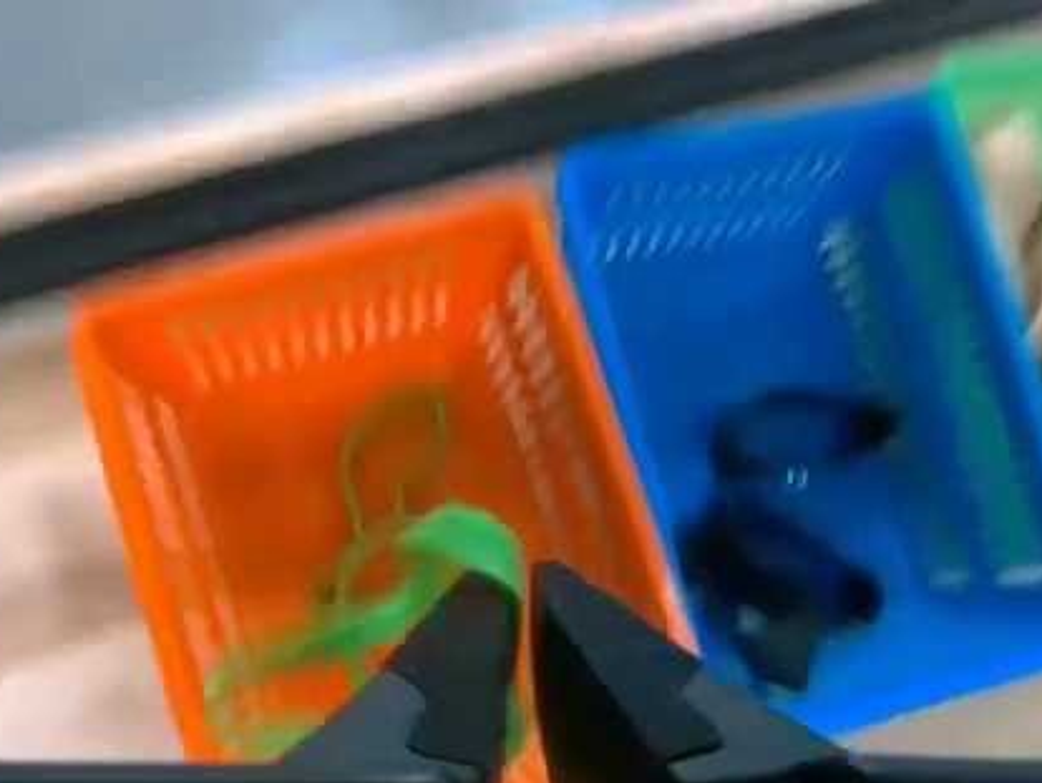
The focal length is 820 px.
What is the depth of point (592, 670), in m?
0.074
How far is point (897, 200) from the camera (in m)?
0.233
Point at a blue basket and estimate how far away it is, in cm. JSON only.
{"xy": [784, 260], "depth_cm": 26.8}
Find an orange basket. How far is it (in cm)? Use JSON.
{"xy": [240, 351], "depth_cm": 21.9}
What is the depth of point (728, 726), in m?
0.063
